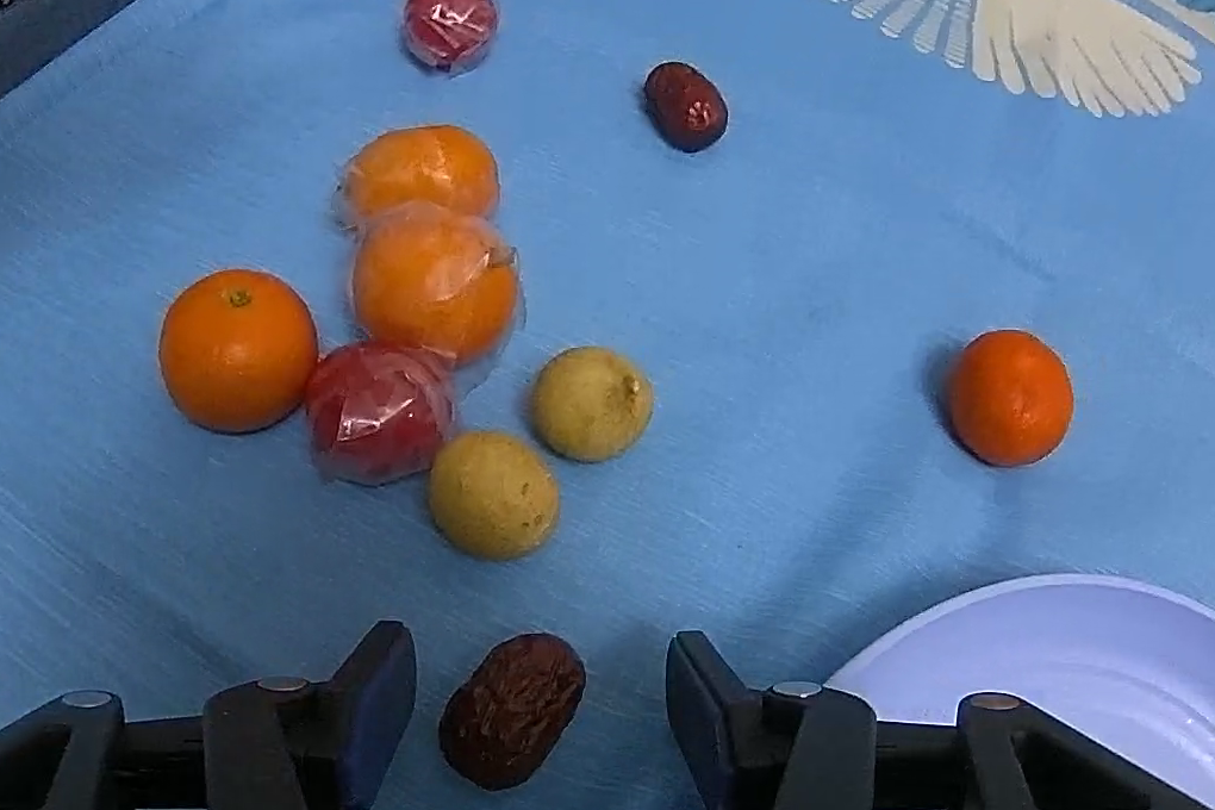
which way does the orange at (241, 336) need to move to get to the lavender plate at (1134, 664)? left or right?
right

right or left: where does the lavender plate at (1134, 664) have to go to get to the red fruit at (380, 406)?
left

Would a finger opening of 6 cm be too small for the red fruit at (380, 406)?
no

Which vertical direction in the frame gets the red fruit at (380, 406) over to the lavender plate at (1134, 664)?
down

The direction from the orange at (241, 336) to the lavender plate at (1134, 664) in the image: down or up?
down

